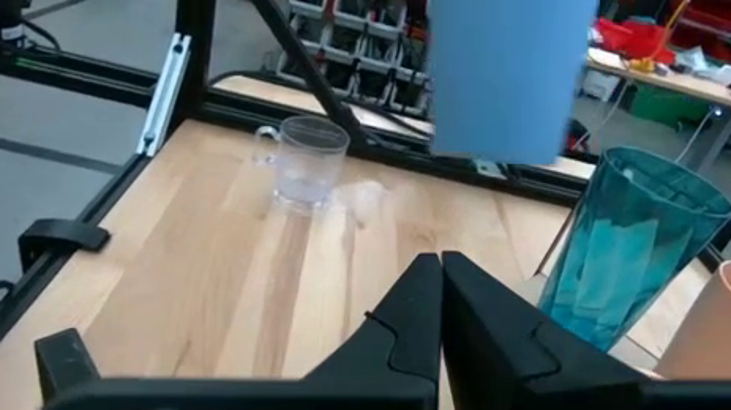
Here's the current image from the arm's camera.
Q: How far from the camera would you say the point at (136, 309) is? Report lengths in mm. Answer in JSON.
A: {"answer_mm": 393}
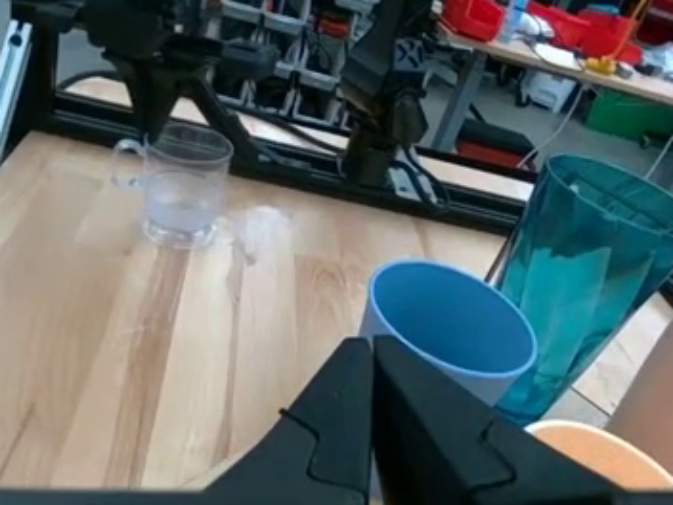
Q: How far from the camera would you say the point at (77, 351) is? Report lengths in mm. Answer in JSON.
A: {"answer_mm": 397}
